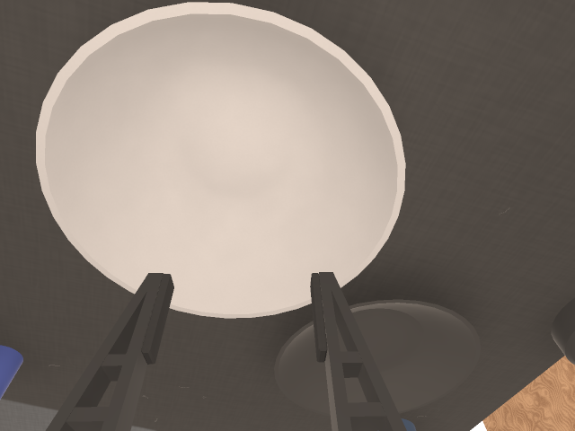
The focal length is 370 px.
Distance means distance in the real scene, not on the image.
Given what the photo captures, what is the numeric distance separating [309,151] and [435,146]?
6.6cm

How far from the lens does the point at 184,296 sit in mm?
187

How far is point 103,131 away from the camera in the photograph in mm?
156

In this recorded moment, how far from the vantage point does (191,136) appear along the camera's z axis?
0.18 metres

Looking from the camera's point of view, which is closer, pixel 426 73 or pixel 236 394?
pixel 426 73

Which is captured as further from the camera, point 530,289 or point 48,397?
point 48,397

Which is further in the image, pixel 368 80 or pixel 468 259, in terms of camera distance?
pixel 468 259

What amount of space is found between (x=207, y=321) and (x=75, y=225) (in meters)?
0.14

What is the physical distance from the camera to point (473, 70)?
0.17m

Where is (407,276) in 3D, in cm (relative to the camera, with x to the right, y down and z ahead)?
(8.0, 4.1, 24.8)

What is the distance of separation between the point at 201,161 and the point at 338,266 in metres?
0.09

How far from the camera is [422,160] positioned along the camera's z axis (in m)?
0.20

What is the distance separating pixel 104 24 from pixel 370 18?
0.11m

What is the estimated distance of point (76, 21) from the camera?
0.15 metres

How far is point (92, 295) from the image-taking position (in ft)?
0.82

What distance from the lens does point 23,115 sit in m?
0.18

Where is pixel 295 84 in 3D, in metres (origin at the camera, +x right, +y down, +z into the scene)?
(0.003, -0.057, 0.161)
